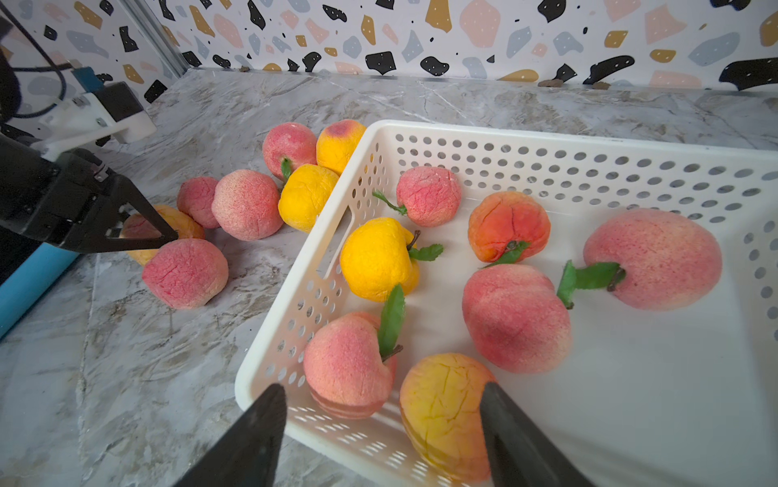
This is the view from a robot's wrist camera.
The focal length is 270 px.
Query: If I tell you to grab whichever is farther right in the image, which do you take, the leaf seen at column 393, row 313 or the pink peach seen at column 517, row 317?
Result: the pink peach
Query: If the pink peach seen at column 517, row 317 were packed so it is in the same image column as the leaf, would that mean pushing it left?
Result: yes
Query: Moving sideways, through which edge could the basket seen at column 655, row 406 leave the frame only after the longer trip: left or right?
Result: left
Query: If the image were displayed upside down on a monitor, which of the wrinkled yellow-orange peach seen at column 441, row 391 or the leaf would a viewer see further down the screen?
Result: the leaf
